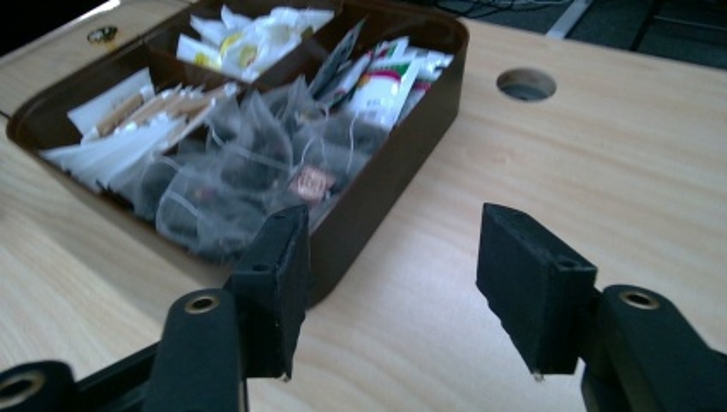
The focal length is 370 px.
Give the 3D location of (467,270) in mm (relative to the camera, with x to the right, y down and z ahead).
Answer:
(62, 39, 223)

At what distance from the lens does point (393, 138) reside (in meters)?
0.209

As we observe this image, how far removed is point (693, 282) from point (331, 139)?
21.9 centimetres

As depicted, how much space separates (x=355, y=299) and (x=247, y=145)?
0.107 metres

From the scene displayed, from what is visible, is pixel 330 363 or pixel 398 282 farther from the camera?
pixel 398 282

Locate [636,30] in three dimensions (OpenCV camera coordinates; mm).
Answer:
(1118, -716, 1508)

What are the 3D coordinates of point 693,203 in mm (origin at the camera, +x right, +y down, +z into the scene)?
(211, -1, 236)

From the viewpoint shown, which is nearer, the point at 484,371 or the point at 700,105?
the point at 484,371

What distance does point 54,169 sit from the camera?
0.227 metres

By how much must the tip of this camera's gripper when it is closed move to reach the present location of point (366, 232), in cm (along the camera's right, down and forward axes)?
(-0.7, 1.0, 11.8)

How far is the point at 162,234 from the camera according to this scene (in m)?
0.180

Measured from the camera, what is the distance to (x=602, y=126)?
0.285m

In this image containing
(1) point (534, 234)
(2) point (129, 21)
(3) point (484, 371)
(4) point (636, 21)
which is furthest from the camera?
(4) point (636, 21)

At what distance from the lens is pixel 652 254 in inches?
8.56

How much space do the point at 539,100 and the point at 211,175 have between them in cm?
27.1

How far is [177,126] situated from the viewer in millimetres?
246

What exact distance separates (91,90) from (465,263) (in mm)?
305

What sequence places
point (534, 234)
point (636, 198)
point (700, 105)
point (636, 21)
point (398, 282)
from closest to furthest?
point (534, 234)
point (398, 282)
point (636, 198)
point (700, 105)
point (636, 21)

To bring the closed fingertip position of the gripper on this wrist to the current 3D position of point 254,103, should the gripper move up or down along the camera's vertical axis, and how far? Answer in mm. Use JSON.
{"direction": "up", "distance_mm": 73}

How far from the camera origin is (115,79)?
11.78 inches

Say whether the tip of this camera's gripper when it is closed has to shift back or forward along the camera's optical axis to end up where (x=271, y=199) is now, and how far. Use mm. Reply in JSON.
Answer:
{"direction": "forward", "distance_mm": 90}

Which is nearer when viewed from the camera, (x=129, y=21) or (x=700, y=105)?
(x=700, y=105)

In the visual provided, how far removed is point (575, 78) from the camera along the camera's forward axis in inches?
12.75

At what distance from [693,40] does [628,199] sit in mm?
1737

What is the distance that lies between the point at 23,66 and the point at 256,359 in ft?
1.782

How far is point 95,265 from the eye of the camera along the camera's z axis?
25.0cm

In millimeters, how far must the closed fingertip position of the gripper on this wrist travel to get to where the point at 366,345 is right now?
113
